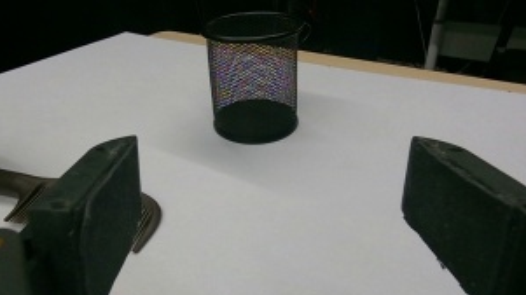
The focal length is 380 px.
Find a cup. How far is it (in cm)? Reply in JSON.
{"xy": [250, 37], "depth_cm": 29.6}
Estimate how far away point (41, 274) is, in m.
0.06
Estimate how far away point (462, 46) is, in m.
1.50
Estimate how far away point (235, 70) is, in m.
0.31
